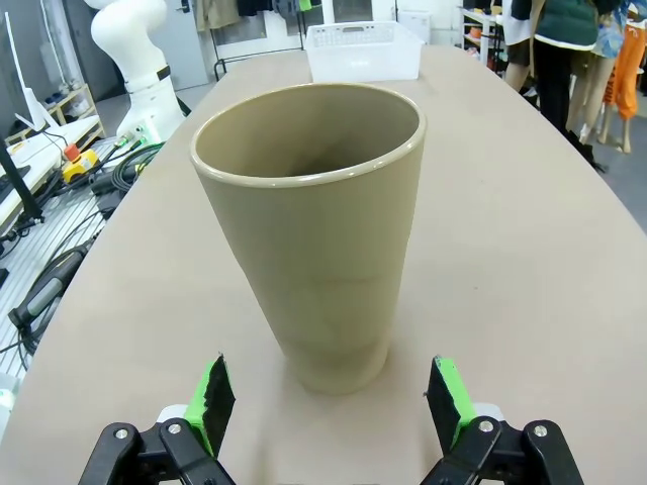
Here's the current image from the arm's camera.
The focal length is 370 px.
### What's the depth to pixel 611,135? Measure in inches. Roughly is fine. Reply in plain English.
Pixel 611,135 appears at a camera distance of 82 inches.

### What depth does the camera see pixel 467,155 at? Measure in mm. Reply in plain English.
The depth of pixel 467,155 is 397 millimeters.

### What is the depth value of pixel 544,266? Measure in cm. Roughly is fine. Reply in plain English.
In camera coordinates, pixel 544,266 has a depth of 27 centimeters.

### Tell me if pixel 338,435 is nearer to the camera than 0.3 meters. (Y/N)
Y

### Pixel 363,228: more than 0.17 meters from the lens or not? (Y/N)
N

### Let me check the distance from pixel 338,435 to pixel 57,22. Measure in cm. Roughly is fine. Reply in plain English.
The vector from pixel 338,435 to pixel 57,22 has a length of 415 centimeters.

